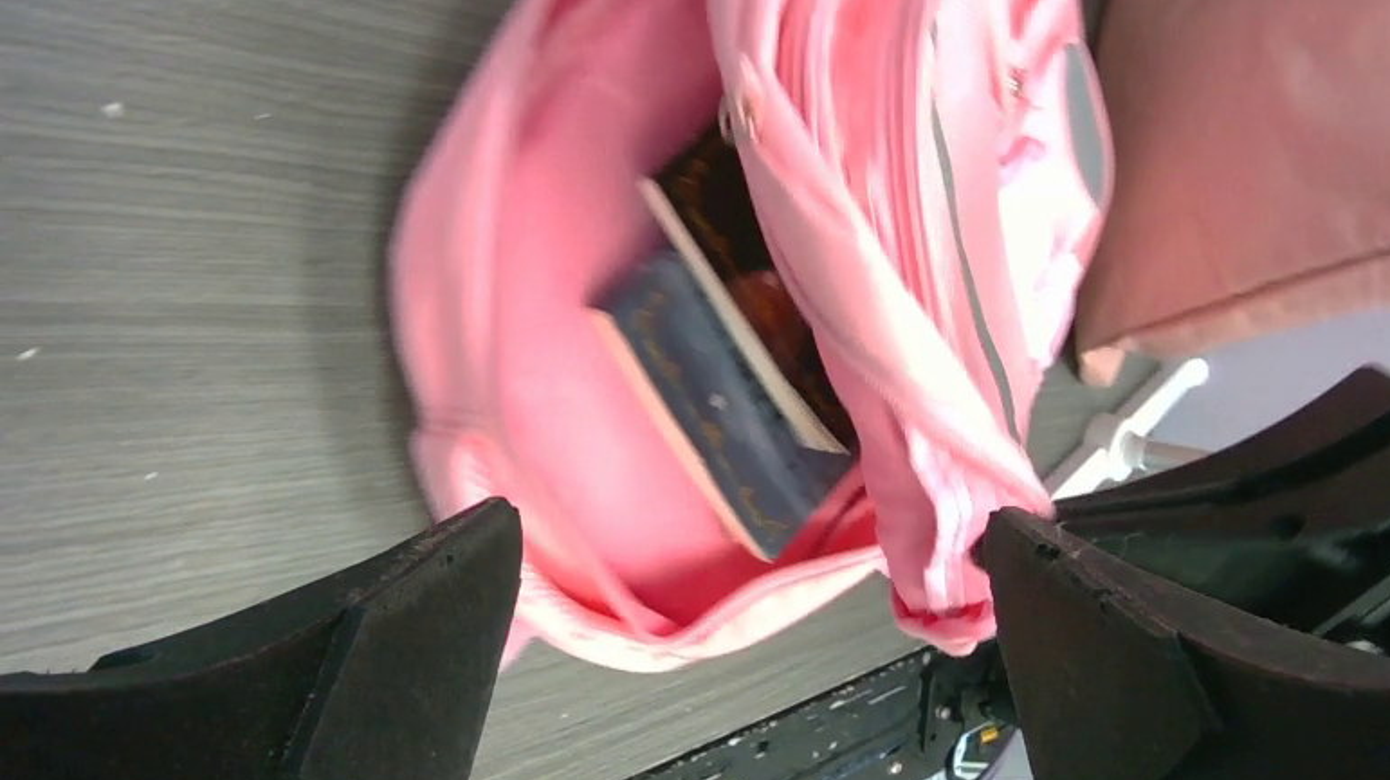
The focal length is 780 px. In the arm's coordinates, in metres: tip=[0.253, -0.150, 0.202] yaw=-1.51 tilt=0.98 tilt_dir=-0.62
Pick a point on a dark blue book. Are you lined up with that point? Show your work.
Dark blue book: pixel (722, 406)
Going straight down, the gripper lands at: (432, 410)
Offset right in the image ≈ 0.099 m
Offset up in the image ≈ -0.005 m
Image right, in the arm's axes = (cos(yaw), sin(yaw)) = (cos(-1.51), sin(-1.51)) = (0.061, -0.998)
Image up, in the arm's axes = (-sin(yaw), cos(yaw)) = (0.998, 0.061)
Move = offset right × image right + offset up × image up = 0.099 × (0.061, -0.998) + (-0.005) × (0.998, 0.061) = (0.001, -0.099) m
Goal = tip + move = (0.253, -0.150) + (0.001, -0.099) = (0.254, -0.249) m
Distance to move = √(0.001² + (-0.099)²) = 0.099 m
Lined up (within 0.02 m)? 0.099 ≥ 0.02, so no
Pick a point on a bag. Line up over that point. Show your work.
Bag: pixel (523, 343)
Going straight down, the gripper lands at: (432, 410)
Offset right in the image ≈ 0.038 m
Offset up in the image ≈ 0.021 m
Image right, in the arm's axes = (cos(yaw), sin(yaw)) = (cos(-1.51), sin(-1.51)) = (0.061, -0.998)
Image up, in the arm's axes = (-sin(yaw), cos(yaw)) = (0.998, 0.061)
Move = offset right × image right + offset up × image up = 0.038 × (0.061, -0.998) + 0.021 × (0.998, 0.061) = (0.023, -0.037) m
Goal = tip + move = (0.253, -0.150) + (0.023, -0.037) = (0.276, -0.187) m
Distance to move = √(0.023² + (-0.037)²) = 0.044 m
Already lined up (within 0.02 m)? 0.044 ≥ 0.02, so no
